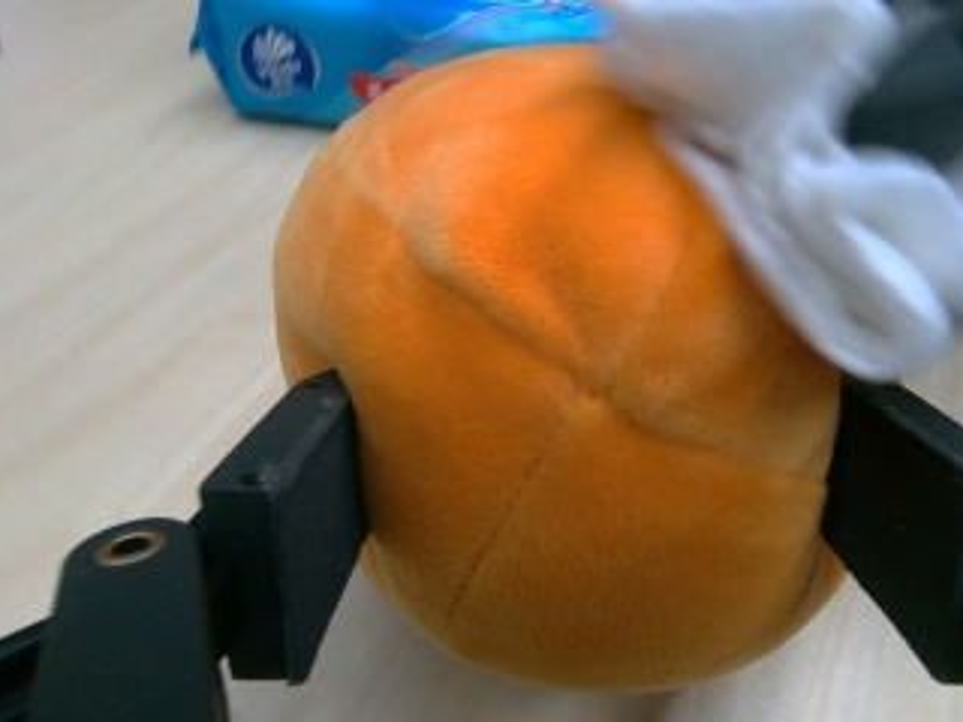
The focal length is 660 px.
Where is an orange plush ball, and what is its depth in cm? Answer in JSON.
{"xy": [558, 392], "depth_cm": 6.8}
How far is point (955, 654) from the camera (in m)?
0.062
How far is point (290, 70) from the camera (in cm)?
27.2
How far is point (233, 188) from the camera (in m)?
0.264
